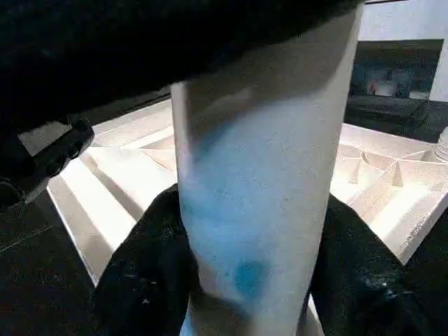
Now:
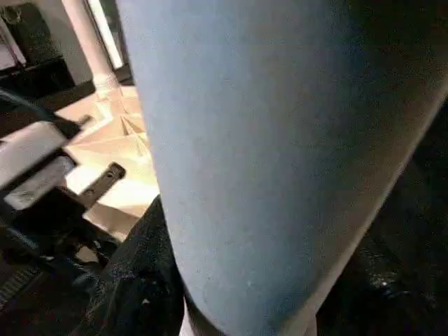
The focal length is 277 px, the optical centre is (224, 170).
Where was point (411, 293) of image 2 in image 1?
on the gripper
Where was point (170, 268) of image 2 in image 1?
on the gripper
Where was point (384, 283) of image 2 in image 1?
on the gripper
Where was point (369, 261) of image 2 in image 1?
on the gripper
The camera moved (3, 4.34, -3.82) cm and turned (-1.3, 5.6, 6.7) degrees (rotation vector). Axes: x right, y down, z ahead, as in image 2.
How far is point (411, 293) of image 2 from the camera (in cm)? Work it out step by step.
In image 1: it moves with the camera, so can't triangulate
Estimated depth ≈ 6.7 cm
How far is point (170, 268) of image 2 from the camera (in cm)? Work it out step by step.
In image 1: it moves with the camera, so can't triangulate
Estimated depth ≈ 7.4 cm
